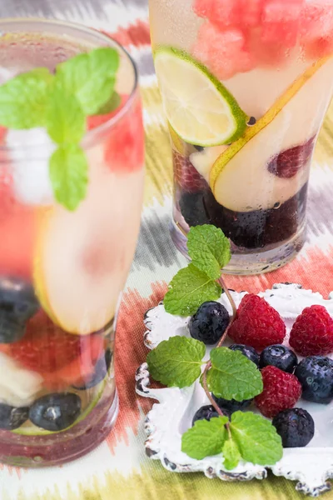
Between the mint leaf garnish at pixel (91, 77) and point (196, 347), what's closest to the camera?
The mint leaf garnish at pixel (91, 77).

quick check: the ice cube or the mint sprig at pixel (218, 367) closer to cam?
The ice cube.

At what distance from the camera does the sliced lime peel at pixel (197, 101) appear?
50.7 cm.

At what distance from the camera does the raspberry at pixel (257, 323) appear?
49.1 cm.

From this vantage point, how far off is point (175, 387)?
47.6 cm.

Would you say point (39, 417) lies more than 30 cm from where the camera is? Write 1 for yes and 0 for no.
1

Could you work out the distance between the mint sprig at pixel (218, 367) and the raspberry at pixel (257, 323)?
3.3 cm.

